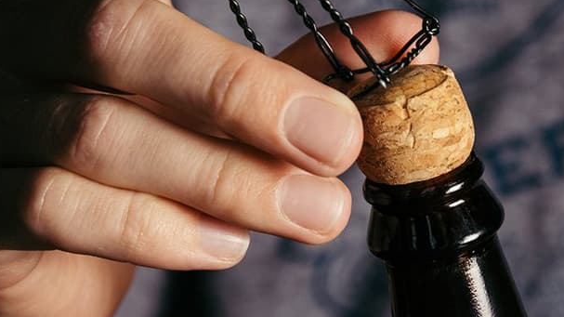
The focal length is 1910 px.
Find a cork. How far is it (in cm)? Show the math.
Location: (415, 126)
Endpoints: (373, 179), (454, 74)
Size in the image = sqrt((454 - 373)**2 + (179 - 74)**2) = 133 px
Physical size ~ 2.8 cm
Distance from the camera = focal length * physical size / size in the image = 1910 * 2.8 / 133 = 40.2 cm
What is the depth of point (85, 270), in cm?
50.8
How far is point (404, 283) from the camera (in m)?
0.433
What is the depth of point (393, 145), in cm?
39.8
